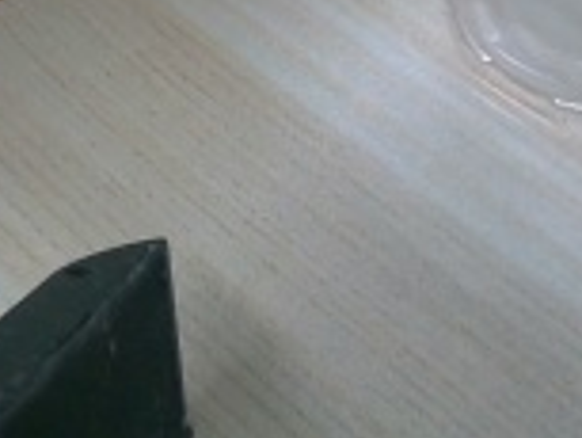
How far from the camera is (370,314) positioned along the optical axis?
10.8 cm

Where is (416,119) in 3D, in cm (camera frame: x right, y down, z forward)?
(1.9, -1.5, 12.1)

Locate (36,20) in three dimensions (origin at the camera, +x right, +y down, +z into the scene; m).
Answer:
(-0.040, -0.032, 0.141)

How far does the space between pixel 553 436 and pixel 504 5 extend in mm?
58

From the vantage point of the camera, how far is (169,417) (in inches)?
3.71

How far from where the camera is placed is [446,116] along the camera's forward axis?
0.396 ft

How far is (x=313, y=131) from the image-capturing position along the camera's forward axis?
0.404 feet

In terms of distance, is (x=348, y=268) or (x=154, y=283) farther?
(x=348, y=268)

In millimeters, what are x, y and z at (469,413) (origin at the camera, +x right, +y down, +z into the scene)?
(22, 24, 99)

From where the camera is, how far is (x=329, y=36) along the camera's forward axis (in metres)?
0.131

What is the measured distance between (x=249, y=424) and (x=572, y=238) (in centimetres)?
4.9

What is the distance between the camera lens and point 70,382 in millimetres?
69

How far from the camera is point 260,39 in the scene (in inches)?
5.24

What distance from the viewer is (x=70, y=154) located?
0.128 meters

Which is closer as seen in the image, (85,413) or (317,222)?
(85,413)

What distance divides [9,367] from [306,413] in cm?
4.5

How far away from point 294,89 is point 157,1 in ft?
0.097

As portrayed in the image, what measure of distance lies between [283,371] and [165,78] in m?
0.052

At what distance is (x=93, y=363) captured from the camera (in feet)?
0.237

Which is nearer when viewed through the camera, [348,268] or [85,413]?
[85,413]

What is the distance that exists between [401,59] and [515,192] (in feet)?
0.096
